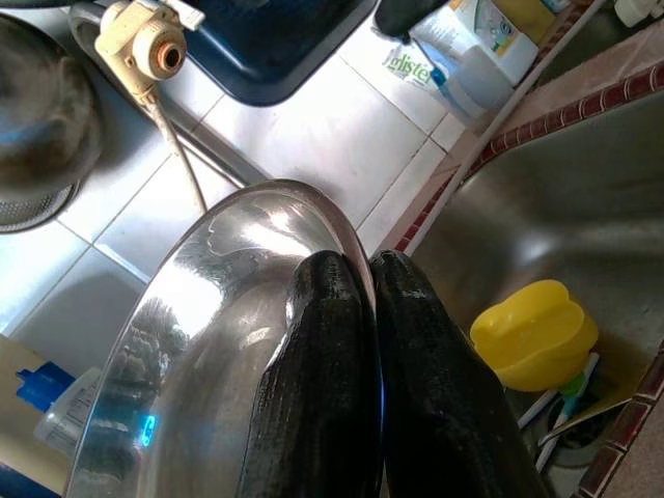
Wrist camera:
[INFO] the spot at (500, 316) z distance from camera: 43.4 cm
[INFO] the spot at (37, 437) distance from viewpoint: 31.8 cm
[INFO] range offset the spot at (46, 205) behind the spot at (139, 322): 24.5 cm
[INFO] depth at the spot at (156, 176): 49.5 cm
[INFO] the spot at (481, 362) to the spot at (139, 322) dist: 18.8 cm
[INFO] further back: the spot at (481, 362) or the spot at (129, 460): the spot at (129, 460)
